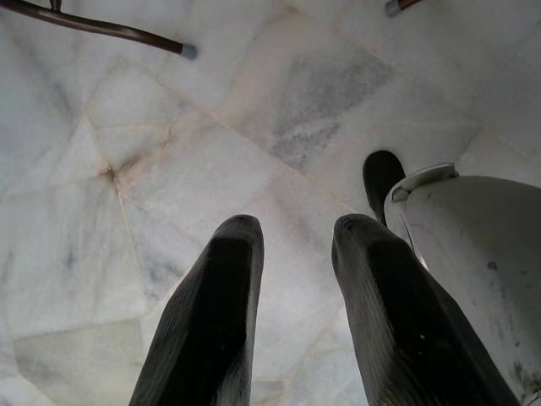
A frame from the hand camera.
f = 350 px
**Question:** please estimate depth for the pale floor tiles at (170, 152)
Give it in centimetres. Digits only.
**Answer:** 71.2

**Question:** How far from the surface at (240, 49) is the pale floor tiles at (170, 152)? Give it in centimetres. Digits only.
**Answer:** 25.2

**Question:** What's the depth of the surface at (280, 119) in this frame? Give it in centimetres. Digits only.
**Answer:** 66.6

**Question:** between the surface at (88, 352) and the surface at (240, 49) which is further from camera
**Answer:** surface at (88, 352)

